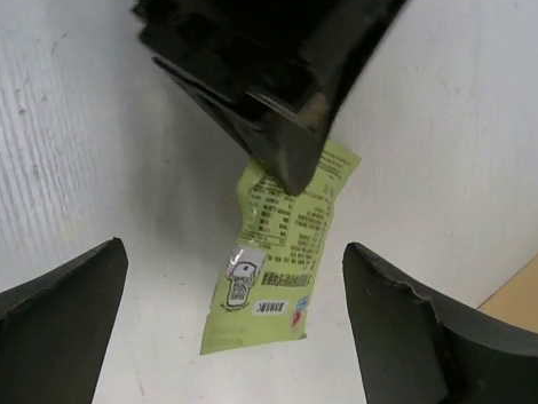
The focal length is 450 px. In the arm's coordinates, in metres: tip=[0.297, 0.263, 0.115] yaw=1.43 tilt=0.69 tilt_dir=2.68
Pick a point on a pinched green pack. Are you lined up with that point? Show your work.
Pinched green pack: at (263, 292)
Where the gripper would land if lowered vertically: (194, 190)
Offset right in the image ≈ 0.025 m
Offset up in the image ≈ -0.039 m
Image right, in the arm's axes = (cos(yaw), sin(yaw)) = (cos(1.43), sin(1.43)) = (0.140, 0.990)
Image up, in the arm's axes = (-sin(yaw), cos(yaw)) = (-0.990, 0.140)
Move = offset right × image right + offset up × image up = 0.025 × (0.140, 0.990) + (-0.039) × (-0.990, 0.140) = (0.042, 0.019) m
Target = tip + move = (0.297, 0.263) + (0.042, 0.019) = (0.339, 0.282) m
Distance to move = √(0.042² + 0.019²) = 0.046 m
Lined up (within 0.02 m)? 0.046 ≥ 0.02, so no
